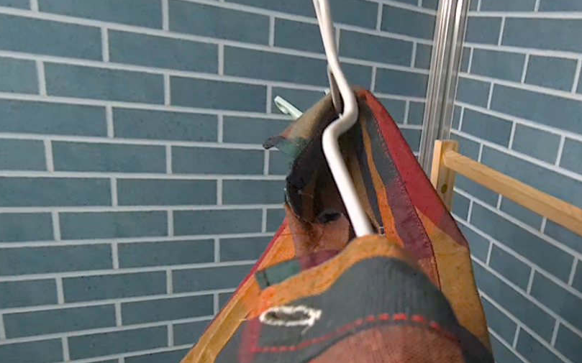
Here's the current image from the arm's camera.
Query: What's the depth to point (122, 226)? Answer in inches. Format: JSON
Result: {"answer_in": 27.6}
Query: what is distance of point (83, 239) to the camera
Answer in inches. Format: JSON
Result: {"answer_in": 27.3}
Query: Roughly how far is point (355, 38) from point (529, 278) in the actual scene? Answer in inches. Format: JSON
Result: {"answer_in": 15.8}
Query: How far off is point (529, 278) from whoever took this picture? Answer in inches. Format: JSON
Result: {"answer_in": 23.0}
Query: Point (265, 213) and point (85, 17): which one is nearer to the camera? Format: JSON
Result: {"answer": "point (85, 17)"}
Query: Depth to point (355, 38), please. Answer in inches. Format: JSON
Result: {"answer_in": 28.4}
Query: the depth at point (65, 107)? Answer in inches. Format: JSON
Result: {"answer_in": 25.7}
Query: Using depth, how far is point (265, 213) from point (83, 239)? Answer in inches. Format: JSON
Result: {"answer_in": 9.0}
